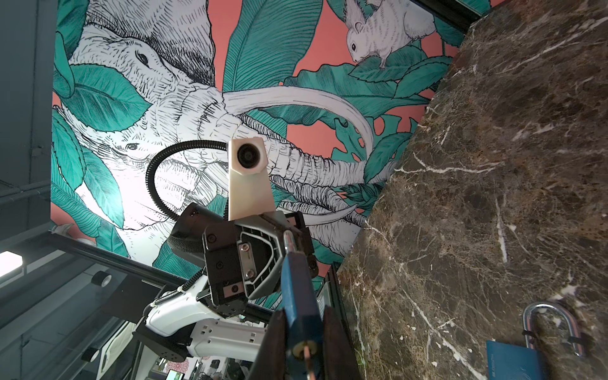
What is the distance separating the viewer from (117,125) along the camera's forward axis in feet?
1.98

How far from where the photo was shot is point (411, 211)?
45.3 cm

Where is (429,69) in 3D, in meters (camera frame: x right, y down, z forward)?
(0.345, -0.324, 0.576)

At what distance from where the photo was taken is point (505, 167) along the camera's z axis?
0.30 m

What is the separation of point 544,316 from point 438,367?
0.14 m

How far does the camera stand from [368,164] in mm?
649

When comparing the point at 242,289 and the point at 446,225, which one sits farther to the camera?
the point at 446,225

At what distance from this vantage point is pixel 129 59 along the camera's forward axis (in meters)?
0.55

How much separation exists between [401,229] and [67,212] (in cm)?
100.5

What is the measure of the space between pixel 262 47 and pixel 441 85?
1.512 ft

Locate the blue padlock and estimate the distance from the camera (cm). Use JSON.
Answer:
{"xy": [295, 279], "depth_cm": 9.2}

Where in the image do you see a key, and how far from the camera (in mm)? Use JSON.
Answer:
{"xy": [307, 358], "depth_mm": 68}

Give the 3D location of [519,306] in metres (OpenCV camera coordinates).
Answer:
(0.236, 0.110, 0.229)

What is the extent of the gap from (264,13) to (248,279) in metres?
0.61

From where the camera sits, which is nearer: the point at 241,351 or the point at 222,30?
the point at 241,351

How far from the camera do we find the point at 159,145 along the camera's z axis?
2.045 feet

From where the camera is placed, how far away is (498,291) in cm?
25.2

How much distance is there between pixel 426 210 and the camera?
1.356 ft

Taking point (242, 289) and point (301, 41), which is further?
point (301, 41)
